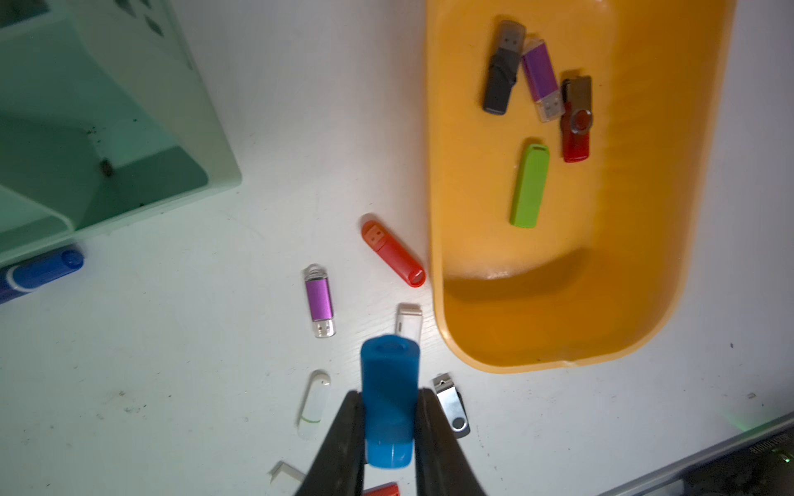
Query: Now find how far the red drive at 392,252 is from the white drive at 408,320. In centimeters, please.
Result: ~5.6 centimeters
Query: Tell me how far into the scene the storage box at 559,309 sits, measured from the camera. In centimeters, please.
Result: 23.5 centimeters or so.
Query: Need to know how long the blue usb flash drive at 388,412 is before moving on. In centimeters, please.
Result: 4.1 centimeters, roughly.
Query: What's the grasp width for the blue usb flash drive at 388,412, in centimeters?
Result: Somewhere near 1.6 centimeters.
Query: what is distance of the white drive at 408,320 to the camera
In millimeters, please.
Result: Roughly 227 millimeters from the viewpoint.
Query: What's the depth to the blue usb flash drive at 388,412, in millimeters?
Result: 84 millimeters or so.
